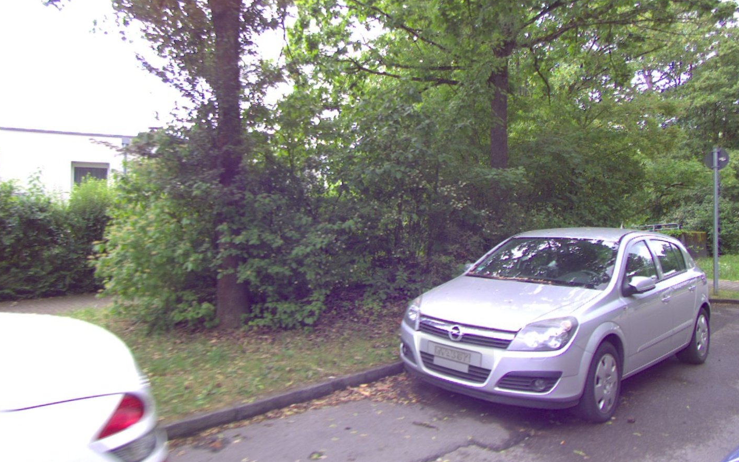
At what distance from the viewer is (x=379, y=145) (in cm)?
745

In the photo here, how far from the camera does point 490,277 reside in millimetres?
5141

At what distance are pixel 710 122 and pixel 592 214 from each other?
21.9 meters

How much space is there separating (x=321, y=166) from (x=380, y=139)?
1.04 metres

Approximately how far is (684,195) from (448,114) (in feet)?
74.4

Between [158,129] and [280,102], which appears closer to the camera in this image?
[158,129]

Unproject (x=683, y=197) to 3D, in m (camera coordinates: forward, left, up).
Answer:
(25.88, -14.49, 1.54)

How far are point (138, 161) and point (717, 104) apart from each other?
1082 inches

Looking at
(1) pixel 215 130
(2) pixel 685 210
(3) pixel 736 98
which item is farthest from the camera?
(3) pixel 736 98

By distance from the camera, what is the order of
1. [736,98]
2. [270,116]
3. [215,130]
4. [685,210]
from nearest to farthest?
[215,130] < [270,116] < [685,210] < [736,98]

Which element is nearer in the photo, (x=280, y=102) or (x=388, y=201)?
(x=280, y=102)

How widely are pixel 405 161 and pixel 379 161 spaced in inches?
29.7

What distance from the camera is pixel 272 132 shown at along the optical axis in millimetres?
7414

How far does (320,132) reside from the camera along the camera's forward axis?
295 inches

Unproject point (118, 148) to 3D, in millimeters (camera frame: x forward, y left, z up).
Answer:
(5902, 3016, 953)

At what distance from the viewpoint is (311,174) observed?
25.6 feet

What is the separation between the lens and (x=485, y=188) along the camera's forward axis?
9253 millimetres

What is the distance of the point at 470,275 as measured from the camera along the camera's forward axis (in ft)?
17.4

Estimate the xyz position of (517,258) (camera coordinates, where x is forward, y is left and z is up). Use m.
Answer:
(5.42, -1.47, -0.26)

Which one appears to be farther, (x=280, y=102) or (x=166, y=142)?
(x=280, y=102)

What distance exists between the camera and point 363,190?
298 inches

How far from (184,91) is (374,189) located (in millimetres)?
3296

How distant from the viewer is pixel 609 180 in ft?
37.0
